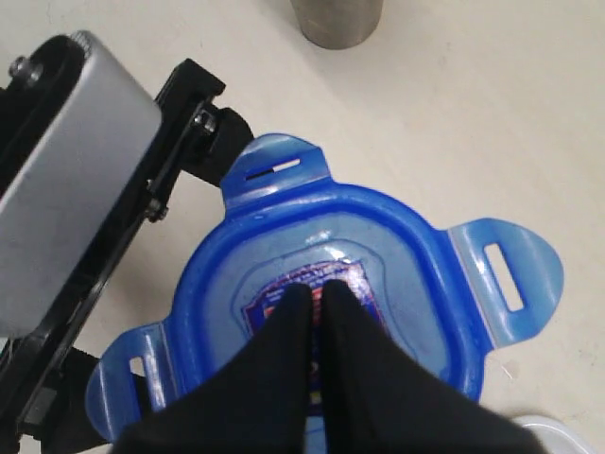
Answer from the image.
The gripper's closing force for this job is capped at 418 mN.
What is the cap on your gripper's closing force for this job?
Your gripper's closing force is capped at 418 mN.
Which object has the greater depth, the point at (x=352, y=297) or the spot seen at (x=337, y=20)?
the spot seen at (x=337, y=20)
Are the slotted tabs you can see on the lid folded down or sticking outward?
The visible tabs are sticking outward from the lid.
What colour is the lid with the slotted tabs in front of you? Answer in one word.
Blue
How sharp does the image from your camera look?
The image looks a little soft, without crisp fine detail.
